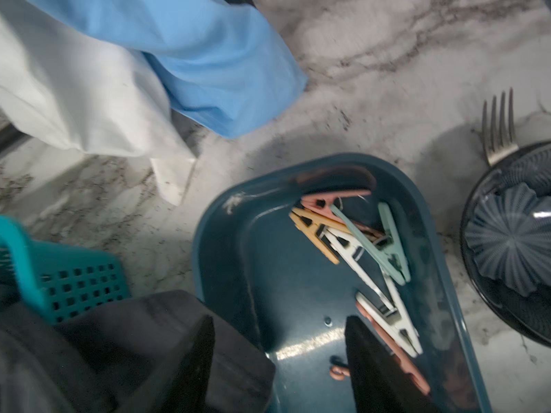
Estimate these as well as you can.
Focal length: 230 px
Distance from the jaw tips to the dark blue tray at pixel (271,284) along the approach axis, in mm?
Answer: Around 102 mm forward.
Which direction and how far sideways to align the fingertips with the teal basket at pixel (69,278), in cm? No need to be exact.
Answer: Estimate: 17 cm left.
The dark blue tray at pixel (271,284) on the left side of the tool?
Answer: Yep
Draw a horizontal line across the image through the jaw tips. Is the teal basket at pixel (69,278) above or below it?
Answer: The teal basket at pixel (69,278) appears above the jaw tips in the image.
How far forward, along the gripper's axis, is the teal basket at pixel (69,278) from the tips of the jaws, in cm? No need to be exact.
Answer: That'd be 8 cm.
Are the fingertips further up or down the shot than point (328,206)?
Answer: The fingertips are further down in the shot.
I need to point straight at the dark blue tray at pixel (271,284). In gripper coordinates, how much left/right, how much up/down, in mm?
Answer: Go 10 mm left and 79 mm down.
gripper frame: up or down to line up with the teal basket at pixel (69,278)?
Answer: You'd move down.
